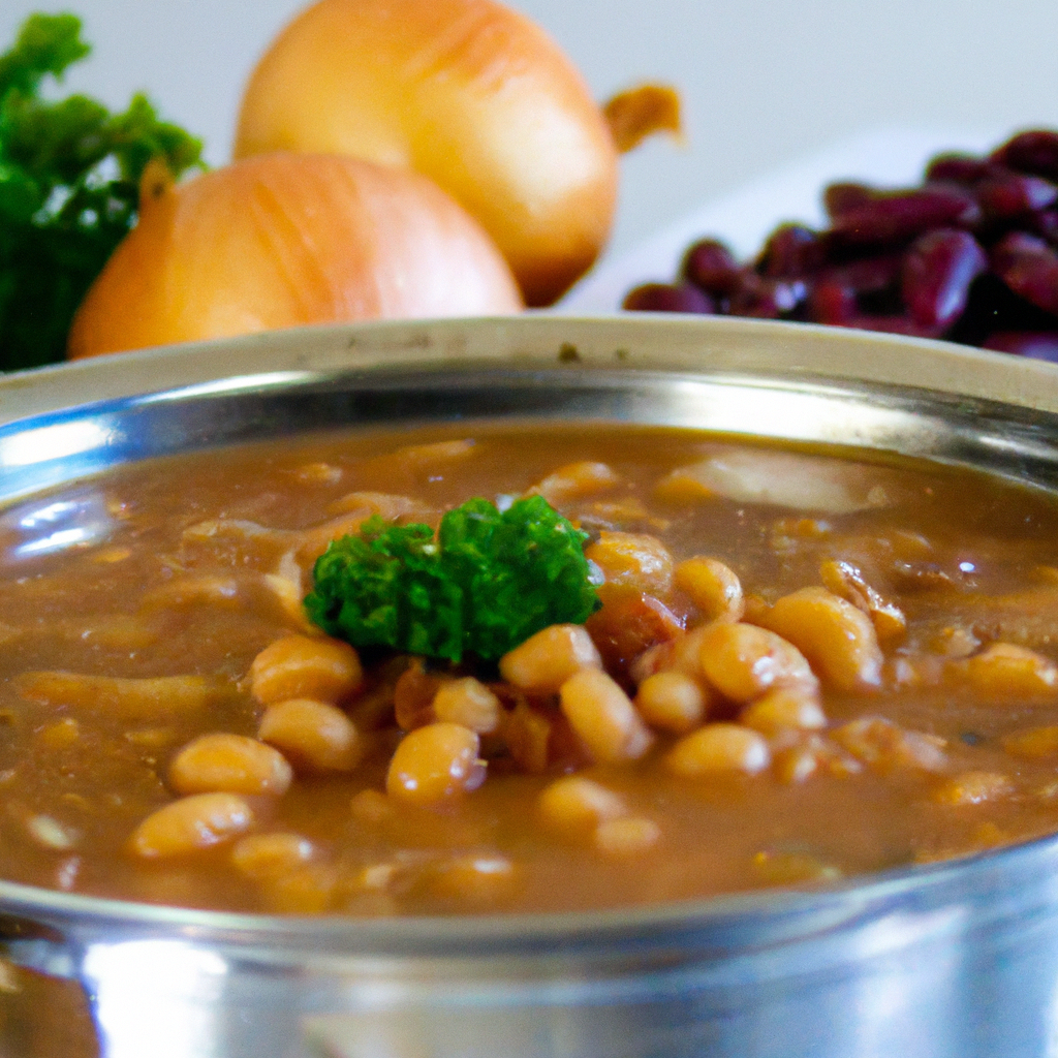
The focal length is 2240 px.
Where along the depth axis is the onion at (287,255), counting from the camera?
About 0.336 meters
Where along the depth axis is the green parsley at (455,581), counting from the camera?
About 0.244 meters
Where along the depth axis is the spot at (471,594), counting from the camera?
About 0.246 meters
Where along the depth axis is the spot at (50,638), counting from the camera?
About 0.259 meters
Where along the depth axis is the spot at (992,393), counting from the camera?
About 0.291 meters
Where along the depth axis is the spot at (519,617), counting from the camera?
About 0.246 meters
